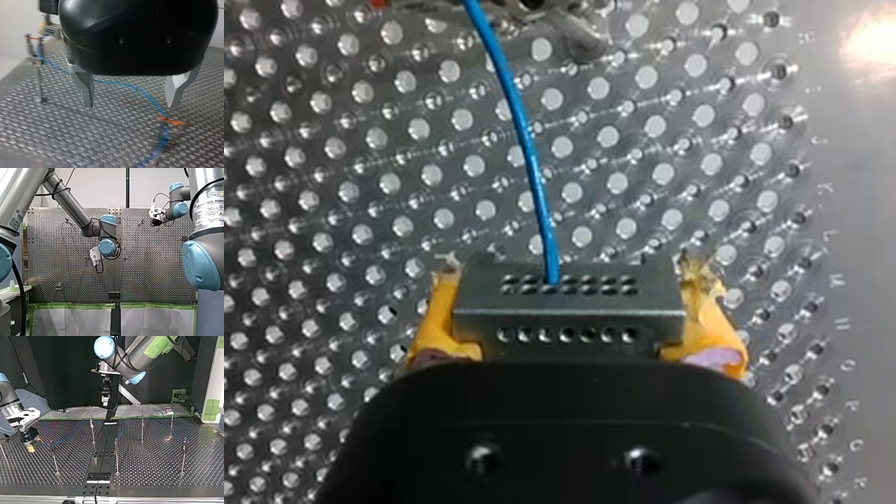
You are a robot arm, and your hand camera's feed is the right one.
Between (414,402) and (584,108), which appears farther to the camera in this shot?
(584,108)

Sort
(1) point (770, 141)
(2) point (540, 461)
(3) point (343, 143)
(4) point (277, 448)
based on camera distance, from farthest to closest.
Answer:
(4) point (277, 448), (3) point (343, 143), (1) point (770, 141), (2) point (540, 461)

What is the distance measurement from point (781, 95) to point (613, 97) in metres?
0.068

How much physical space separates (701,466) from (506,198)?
219 millimetres

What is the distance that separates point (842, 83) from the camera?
0.823ft

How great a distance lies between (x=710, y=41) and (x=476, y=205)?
0.120 metres

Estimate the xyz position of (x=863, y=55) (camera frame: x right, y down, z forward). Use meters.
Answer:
(0.119, -0.077, 0.247)

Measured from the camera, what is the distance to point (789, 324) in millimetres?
279

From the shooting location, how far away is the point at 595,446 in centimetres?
7.5

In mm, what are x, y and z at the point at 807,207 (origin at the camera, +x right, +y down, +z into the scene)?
(104, -19, 265)

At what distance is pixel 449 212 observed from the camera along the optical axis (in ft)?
0.940

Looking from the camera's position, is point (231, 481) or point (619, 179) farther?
point (231, 481)

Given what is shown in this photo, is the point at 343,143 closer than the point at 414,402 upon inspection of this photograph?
No

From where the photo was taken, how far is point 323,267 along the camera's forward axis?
30.2 cm

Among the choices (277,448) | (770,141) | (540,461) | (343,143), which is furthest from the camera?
(277,448)

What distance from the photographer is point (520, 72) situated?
0.267 m

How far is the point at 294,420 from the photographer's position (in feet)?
1.074

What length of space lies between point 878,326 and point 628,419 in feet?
0.773

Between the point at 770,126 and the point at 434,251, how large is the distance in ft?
0.515

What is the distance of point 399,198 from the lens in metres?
0.288

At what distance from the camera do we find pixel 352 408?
0.321 m

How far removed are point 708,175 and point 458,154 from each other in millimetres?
109

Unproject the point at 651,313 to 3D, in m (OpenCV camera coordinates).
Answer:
(0.018, 0.012, 0.121)
